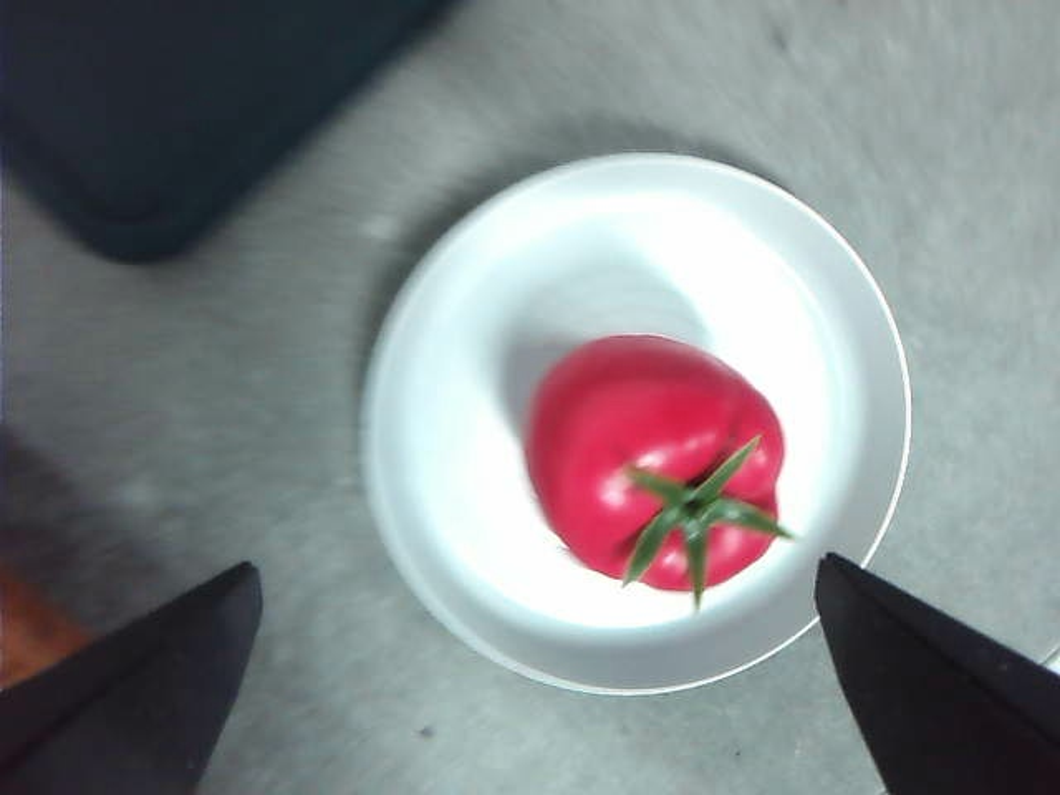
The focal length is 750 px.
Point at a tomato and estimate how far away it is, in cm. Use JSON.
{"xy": [638, 414], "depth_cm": 20.7}
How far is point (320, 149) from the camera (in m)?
0.242
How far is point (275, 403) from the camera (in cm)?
25.9
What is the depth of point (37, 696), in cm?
8.2
